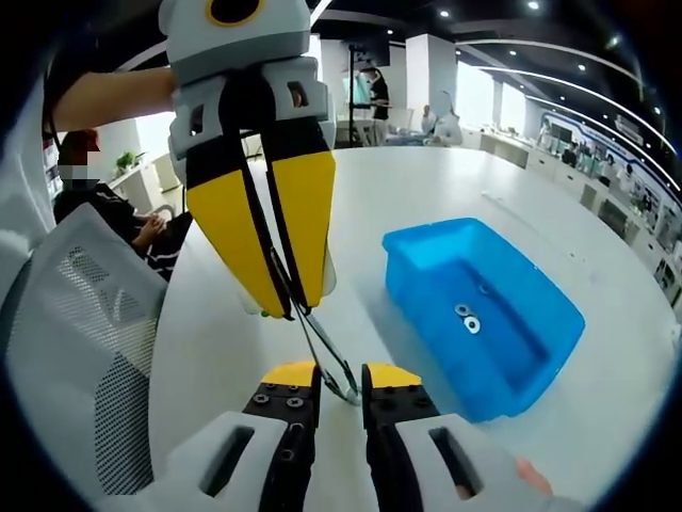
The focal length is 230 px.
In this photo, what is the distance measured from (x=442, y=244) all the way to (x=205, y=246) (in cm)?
30.1

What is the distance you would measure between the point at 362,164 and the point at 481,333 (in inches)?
19.34

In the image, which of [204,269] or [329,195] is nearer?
[329,195]

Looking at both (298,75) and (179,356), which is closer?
(298,75)

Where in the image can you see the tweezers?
[322,355]

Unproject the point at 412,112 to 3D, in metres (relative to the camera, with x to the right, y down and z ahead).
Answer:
(1.084, -2.314, 2.839)

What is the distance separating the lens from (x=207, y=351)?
15.5 cm

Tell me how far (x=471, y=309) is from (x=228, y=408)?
0.711 ft

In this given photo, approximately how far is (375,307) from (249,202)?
0.155m

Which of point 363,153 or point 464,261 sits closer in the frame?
point 464,261

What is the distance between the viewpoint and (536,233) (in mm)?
290

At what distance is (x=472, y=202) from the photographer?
0.368 meters

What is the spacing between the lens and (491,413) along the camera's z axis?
0.090 metres

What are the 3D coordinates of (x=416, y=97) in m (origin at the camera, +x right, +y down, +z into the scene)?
(1.307, -2.936, 3.114)

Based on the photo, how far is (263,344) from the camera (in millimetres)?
166

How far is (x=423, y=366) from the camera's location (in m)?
0.147

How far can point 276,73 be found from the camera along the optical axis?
8.0 centimetres

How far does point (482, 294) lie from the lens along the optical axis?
0.633ft
